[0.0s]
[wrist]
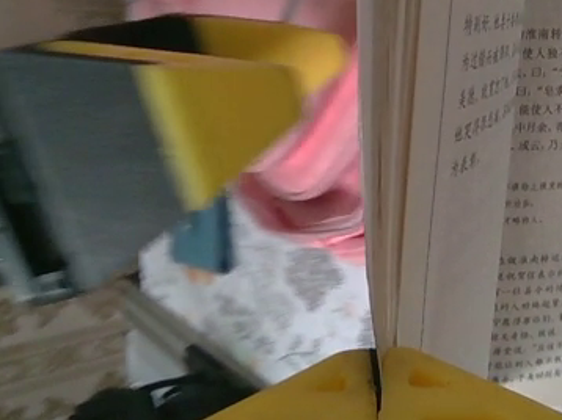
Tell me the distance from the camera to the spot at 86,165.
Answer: 14.6 centimeters
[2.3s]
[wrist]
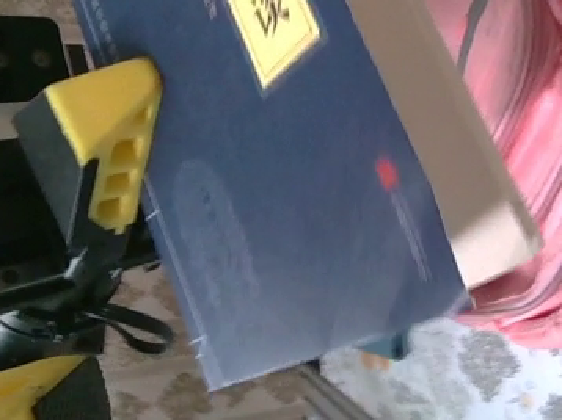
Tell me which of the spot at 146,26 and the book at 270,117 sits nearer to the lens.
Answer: the book at 270,117
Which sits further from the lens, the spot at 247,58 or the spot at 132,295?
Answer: the spot at 132,295
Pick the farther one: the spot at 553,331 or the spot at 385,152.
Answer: the spot at 553,331
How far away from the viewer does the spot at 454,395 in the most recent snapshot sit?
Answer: 49.4 centimeters
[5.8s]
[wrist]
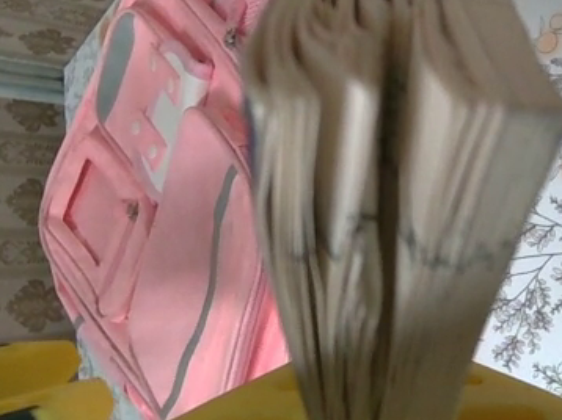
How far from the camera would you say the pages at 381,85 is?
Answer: 5.3 centimeters
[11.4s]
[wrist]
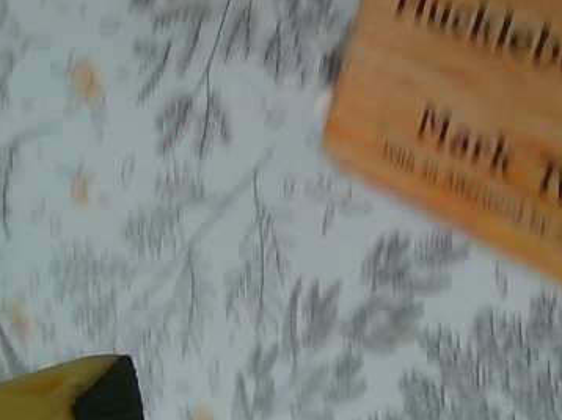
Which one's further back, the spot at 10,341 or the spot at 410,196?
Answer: the spot at 10,341
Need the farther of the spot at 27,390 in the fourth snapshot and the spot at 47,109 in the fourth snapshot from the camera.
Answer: the spot at 47,109 in the fourth snapshot
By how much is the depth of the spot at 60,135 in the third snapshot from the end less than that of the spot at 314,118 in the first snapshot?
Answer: 11.5 centimeters
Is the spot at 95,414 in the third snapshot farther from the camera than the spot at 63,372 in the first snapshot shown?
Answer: no
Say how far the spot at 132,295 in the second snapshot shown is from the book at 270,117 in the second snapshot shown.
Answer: 66.3 centimeters
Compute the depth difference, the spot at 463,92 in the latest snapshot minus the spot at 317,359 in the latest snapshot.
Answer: -7.1 centimeters
